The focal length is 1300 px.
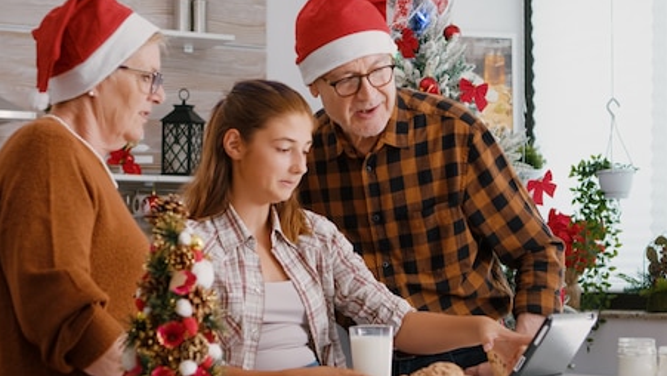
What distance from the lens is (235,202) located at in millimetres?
2445

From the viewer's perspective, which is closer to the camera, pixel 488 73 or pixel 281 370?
pixel 281 370

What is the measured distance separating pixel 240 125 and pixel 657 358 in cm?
88

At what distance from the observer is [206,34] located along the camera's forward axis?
537cm

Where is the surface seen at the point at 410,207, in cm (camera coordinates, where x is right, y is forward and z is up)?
(17, 285, -4)

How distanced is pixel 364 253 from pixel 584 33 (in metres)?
2.63

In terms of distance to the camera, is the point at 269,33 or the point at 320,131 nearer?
the point at 320,131

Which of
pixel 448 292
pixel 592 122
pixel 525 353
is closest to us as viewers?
pixel 525 353

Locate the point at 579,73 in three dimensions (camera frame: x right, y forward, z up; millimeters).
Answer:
(985, 5219, 460)

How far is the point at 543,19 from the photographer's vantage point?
5390 millimetres

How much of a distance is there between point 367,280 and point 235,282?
1.01 feet

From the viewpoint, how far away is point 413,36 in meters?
4.36

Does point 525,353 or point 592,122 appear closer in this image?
point 525,353

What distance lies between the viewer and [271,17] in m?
5.69

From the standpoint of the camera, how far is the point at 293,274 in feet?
7.92

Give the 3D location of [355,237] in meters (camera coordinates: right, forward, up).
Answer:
(0.05, 2.91, -0.11)

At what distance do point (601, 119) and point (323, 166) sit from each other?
7.96 feet

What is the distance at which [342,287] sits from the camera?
2.52 meters

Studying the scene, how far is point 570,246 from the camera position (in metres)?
4.72

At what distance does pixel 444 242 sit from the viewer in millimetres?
2841

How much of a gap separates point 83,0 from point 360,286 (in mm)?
760

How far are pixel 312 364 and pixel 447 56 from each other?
2221mm

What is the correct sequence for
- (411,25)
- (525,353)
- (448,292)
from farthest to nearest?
(411,25) > (448,292) > (525,353)
